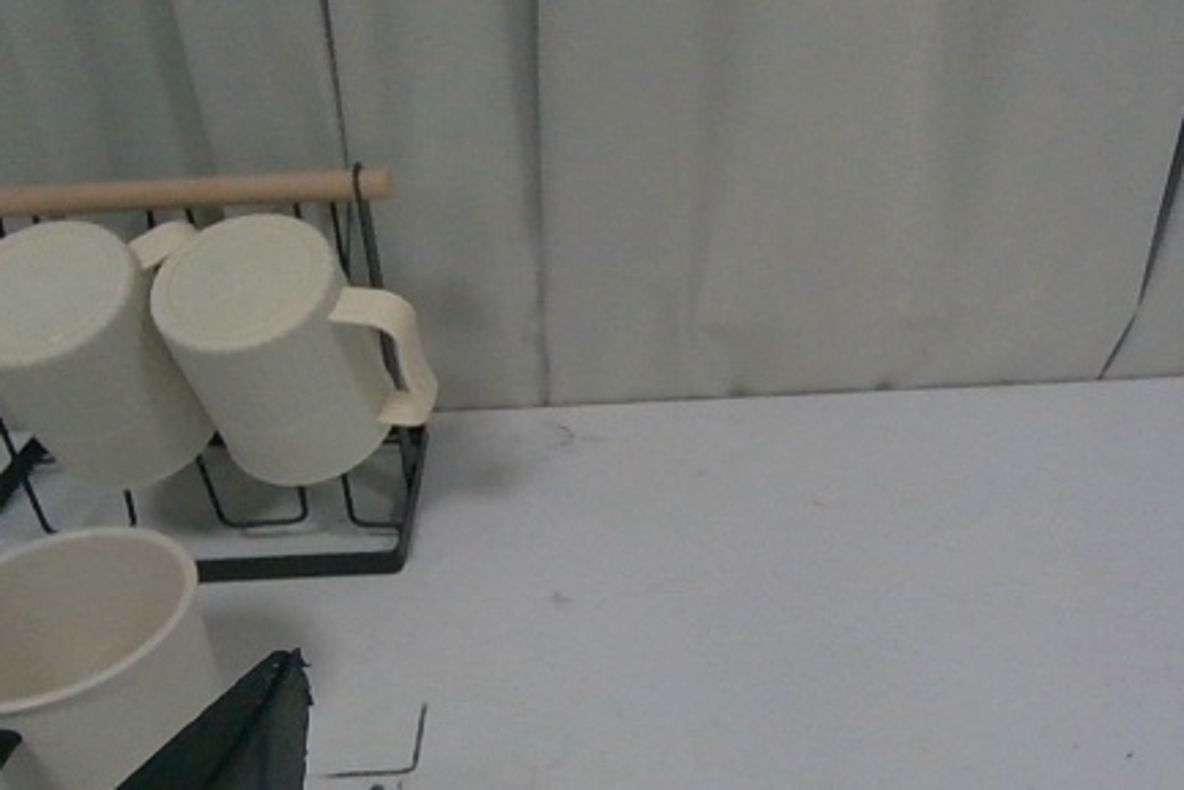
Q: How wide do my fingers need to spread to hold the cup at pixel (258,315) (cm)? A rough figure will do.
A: 9 centimetres.
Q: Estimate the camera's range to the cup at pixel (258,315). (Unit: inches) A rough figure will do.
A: 17 inches.
